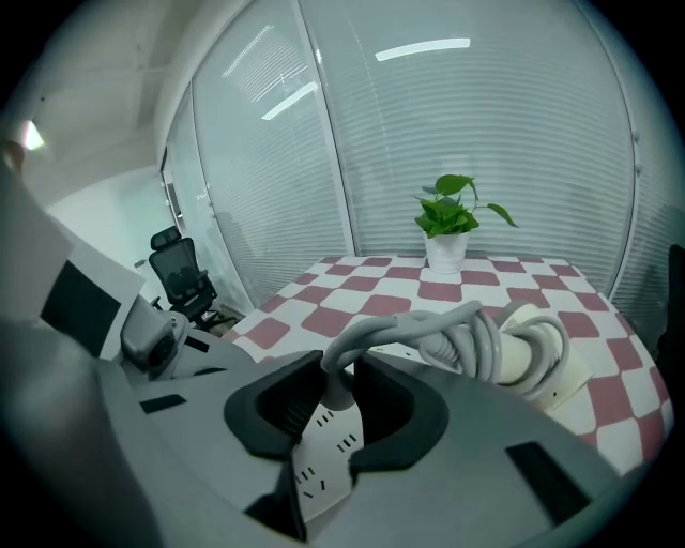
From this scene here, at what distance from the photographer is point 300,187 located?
62.4 cm

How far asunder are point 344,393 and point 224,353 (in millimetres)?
91

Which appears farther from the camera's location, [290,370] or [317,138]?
[317,138]

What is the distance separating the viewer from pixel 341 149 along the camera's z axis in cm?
48.5

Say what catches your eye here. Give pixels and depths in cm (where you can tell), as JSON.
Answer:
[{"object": "hair dryer", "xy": [535, 359]}, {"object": "table", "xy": [352, 318], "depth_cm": 28.5}]

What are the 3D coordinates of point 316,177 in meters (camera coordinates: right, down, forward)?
(-0.109, -0.368, 0.572)

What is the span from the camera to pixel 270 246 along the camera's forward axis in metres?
0.884

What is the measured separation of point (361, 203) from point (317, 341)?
0.479m

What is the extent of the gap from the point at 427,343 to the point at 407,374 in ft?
0.073

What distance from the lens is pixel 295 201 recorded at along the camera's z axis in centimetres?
66.6

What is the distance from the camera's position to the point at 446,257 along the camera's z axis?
323 mm

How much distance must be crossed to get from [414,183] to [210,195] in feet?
4.556

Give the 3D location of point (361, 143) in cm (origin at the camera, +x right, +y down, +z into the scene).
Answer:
(5.6, -42.1, 45.0)

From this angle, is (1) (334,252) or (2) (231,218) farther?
(2) (231,218)

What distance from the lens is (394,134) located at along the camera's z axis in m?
0.392

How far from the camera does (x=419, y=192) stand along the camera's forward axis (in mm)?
446

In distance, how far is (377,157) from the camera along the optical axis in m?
0.452

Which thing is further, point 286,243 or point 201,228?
point 201,228
